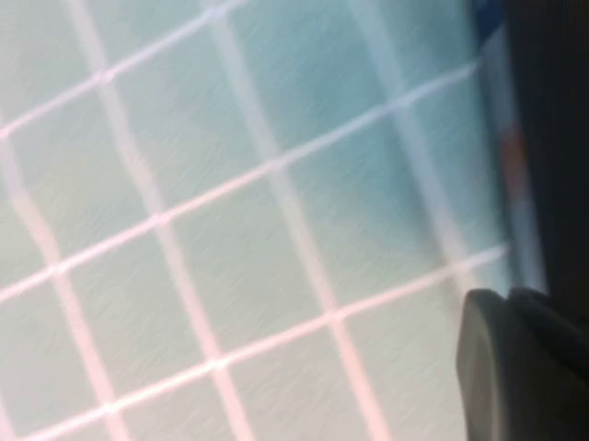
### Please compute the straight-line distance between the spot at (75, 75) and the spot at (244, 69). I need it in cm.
My estimate is 6.3 centimetres.

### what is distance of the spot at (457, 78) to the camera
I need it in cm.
The depth is 16.7 centimetres.

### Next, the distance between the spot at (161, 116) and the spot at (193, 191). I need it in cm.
I'd say 2.8 centimetres.

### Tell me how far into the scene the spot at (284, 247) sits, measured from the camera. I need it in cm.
That's 18.3 centimetres.

